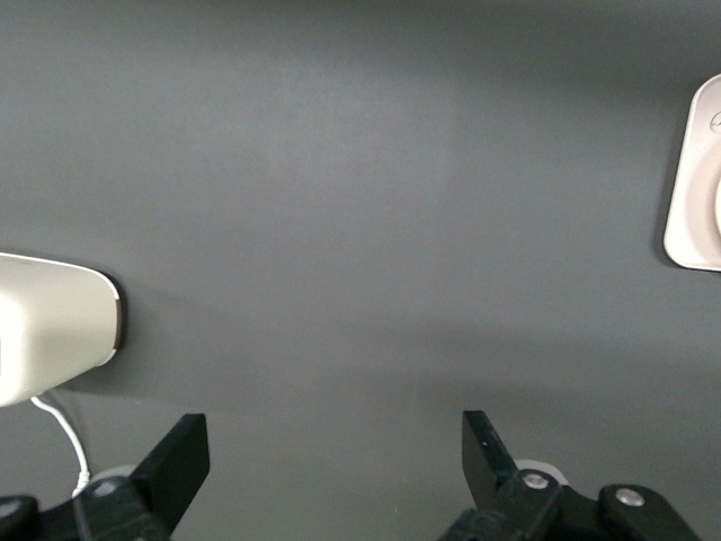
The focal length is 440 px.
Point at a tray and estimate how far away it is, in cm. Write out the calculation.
Position in the image: (687, 203)
Edge pixels: (692, 99), (692, 268)
Span in pixels = 268 - 99 = 169 px
True span ≈ 19.6 cm
Distance from the camera = focal length × true span / span in pixels = 440 × 19.6 / 169 = 51.0 cm
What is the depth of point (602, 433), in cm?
56.6
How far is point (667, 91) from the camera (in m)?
0.500
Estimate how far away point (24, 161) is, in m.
0.568
